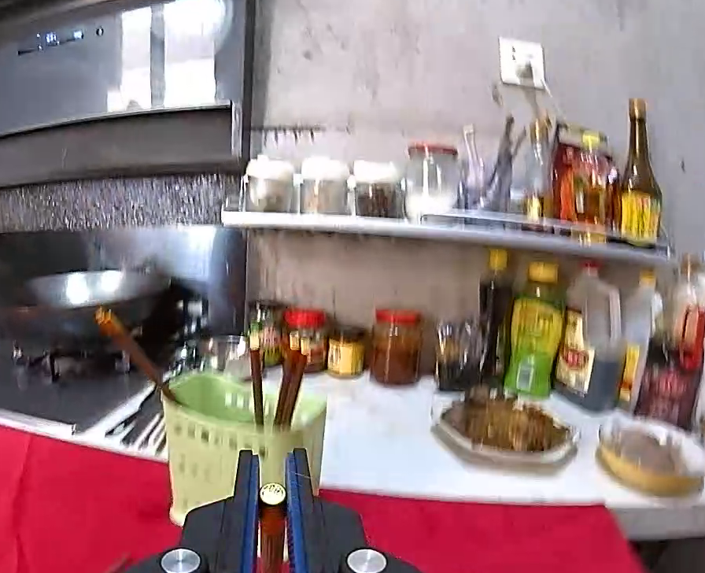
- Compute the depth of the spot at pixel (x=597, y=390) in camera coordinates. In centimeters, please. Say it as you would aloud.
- seventy-eight centimetres
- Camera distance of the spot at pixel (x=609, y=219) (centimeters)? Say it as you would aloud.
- seventy-seven centimetres
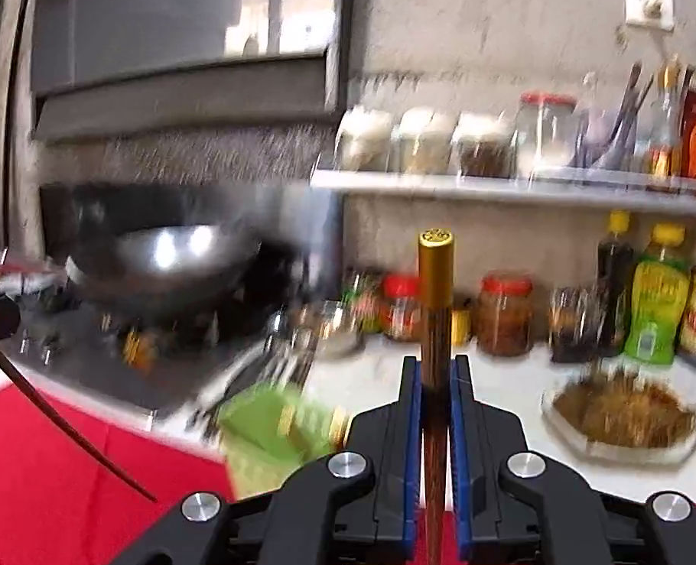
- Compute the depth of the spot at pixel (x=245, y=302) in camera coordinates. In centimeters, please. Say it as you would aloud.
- ninety-four centimetres
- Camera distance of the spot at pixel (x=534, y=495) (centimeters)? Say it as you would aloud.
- seven centimetres
